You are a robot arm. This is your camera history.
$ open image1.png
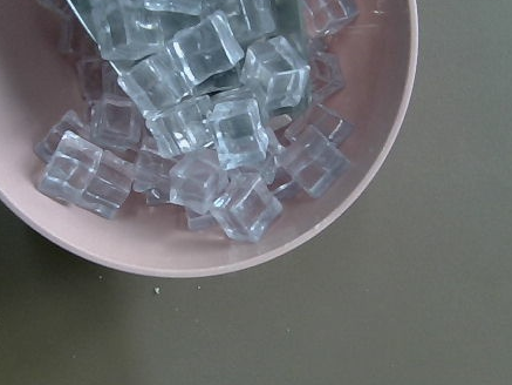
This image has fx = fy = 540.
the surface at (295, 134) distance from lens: 26.3 cm
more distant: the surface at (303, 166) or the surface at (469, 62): the surface at (469, 62)
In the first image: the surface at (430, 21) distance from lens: 33.0 cm
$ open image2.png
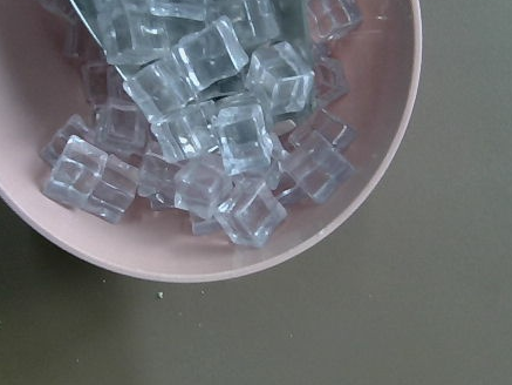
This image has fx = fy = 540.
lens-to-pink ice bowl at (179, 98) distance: 23.7 cm
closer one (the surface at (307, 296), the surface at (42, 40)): the surface at (42, 40)
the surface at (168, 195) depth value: 27.0 cm
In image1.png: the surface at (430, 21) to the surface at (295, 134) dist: 13.2 cm
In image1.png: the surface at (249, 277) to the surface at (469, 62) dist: 18.7 cm
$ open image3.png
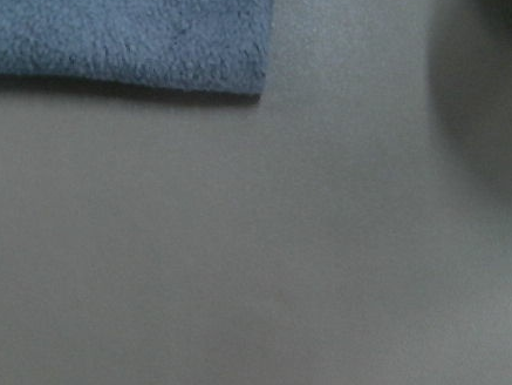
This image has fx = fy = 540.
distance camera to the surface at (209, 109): 16.8 cm
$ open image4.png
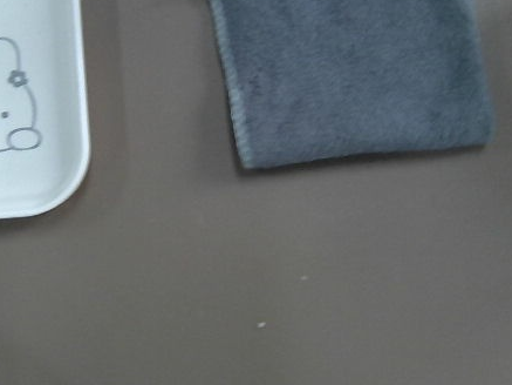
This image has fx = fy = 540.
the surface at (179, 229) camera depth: 27.6 cm
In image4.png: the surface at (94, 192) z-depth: 27.9 cm
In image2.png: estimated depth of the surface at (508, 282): 35.3 cm
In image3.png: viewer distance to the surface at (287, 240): 16.6 cm
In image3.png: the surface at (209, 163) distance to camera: 16.6 cm
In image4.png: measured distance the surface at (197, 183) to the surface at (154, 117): 4.2 cm
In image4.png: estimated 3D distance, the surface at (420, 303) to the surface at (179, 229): 12.3 cm
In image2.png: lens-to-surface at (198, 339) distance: 33.5 cm
